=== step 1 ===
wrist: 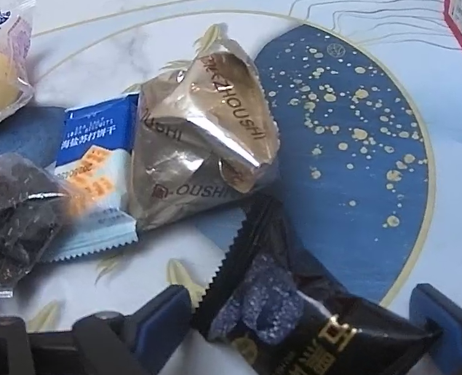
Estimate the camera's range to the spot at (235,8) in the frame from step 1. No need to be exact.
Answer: ~0.29m
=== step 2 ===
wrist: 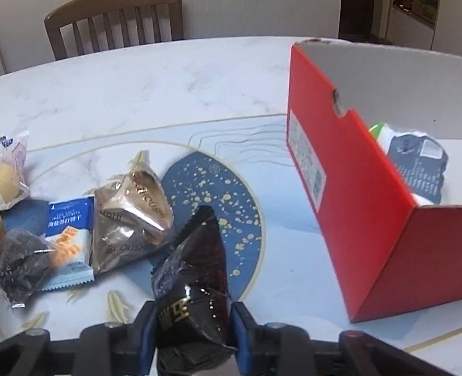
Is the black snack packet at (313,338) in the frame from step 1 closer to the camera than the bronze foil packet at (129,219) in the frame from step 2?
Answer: yes
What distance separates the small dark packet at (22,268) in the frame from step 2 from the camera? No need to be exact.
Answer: ~0.22m
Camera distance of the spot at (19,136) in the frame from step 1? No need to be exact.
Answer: ~0.25m
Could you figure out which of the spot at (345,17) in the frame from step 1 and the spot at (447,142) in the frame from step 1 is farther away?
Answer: the spot at (345,17) in the frame from step 1
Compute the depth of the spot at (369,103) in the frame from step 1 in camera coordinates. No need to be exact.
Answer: ~0.22m
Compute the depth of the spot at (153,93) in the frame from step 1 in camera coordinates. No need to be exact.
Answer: ~0.19m
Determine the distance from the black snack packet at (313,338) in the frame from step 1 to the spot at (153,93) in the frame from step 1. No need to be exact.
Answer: ~0.12m
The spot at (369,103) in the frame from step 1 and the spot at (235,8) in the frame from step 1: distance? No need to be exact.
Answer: ~0.13m
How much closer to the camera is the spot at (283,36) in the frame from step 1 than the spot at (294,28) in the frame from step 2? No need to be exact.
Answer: 0.99m
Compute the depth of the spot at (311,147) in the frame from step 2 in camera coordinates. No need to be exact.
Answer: ~0.29m
